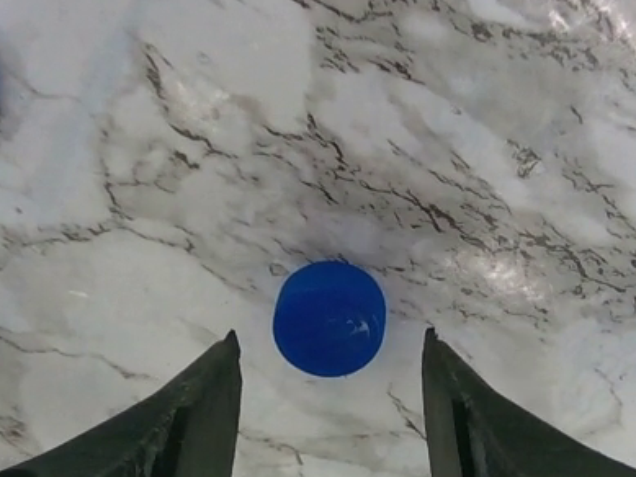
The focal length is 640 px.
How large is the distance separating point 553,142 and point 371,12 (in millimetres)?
53

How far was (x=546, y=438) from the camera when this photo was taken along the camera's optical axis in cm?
8.5

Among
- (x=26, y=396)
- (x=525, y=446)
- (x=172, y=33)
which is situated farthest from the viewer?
(x=26, y=396)

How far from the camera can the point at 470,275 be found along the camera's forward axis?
16.9 centimetres

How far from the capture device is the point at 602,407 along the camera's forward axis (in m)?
0.183

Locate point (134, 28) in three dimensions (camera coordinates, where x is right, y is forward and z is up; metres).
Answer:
(-0.042, 0.151, 0.048)

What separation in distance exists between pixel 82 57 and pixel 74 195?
3.6 cm

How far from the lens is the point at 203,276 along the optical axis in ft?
0.583

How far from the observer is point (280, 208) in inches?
6.56

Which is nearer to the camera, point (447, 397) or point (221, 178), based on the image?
point (447, 397)

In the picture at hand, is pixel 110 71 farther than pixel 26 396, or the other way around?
pixel 26 396

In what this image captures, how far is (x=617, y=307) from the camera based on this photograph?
0.169m

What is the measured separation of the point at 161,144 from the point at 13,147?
0.125ft

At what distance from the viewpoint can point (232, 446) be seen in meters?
0.132

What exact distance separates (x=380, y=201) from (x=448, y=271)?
0.027 m

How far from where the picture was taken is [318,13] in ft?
0.478

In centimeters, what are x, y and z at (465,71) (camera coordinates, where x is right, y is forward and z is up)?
(3.4, 14.7, 3.8)

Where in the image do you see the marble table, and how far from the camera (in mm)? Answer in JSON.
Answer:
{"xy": [615, 118], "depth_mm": 148}
